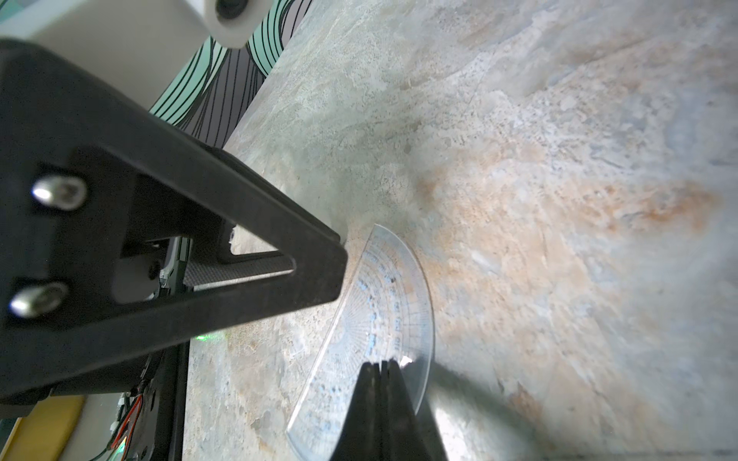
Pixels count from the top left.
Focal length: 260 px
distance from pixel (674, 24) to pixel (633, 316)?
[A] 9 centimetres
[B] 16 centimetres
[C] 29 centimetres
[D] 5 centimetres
A
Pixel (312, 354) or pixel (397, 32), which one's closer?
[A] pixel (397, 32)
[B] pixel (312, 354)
B
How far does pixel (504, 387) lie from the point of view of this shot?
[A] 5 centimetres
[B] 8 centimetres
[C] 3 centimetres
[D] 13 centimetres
B
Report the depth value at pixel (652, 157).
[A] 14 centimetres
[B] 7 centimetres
B
